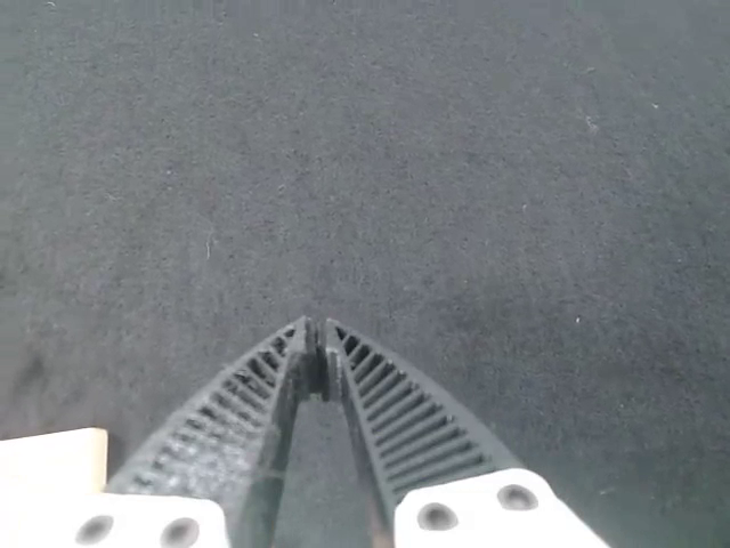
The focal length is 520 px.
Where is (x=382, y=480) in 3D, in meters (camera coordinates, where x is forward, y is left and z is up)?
(0.086, -0.004, -0.035)

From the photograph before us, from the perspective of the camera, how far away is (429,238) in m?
0.199

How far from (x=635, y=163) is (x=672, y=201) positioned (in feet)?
0.065

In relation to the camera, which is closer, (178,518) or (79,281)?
(178,518)

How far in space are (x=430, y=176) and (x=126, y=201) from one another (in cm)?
12.7

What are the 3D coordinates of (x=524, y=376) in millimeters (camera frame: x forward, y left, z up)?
(177, -57, -38)

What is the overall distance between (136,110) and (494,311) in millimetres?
179

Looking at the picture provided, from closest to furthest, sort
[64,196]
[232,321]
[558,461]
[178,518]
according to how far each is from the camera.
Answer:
[178,518]
[558,461]
[232,321]
[64,196]

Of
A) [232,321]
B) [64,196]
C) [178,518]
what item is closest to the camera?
[178,518]

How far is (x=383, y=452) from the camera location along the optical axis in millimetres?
92

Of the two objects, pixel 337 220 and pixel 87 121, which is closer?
pixel 337 220

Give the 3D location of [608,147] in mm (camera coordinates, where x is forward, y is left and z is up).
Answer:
(208, -100, 47)

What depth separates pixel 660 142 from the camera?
0.207 m

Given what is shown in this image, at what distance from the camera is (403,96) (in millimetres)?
226

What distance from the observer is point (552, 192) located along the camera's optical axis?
0.665ft

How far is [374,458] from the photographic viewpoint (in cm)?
9.0

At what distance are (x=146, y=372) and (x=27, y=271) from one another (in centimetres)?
7.0

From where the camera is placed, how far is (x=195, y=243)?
0.677ft

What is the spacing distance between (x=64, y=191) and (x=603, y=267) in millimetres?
220

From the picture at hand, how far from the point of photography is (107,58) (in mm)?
249

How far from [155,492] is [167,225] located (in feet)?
0.478

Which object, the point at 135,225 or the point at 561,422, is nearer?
the point at 561,422

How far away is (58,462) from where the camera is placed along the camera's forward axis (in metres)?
0.174
